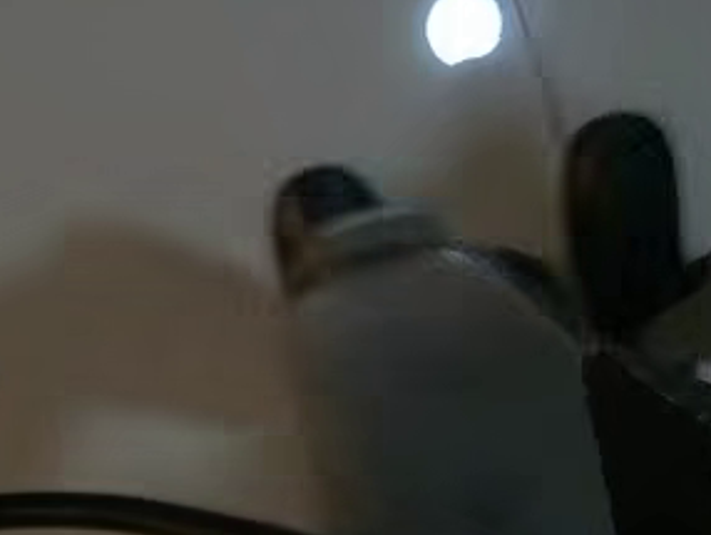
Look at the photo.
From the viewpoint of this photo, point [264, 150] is 58.9 cm away.
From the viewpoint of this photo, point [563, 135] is 61.9 cm away.
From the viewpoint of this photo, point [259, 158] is 58.9 cm away.
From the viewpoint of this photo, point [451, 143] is 60.8 cm away.
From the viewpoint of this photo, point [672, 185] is 55.5 cm away.
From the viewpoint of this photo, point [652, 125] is 55.6 cm away.
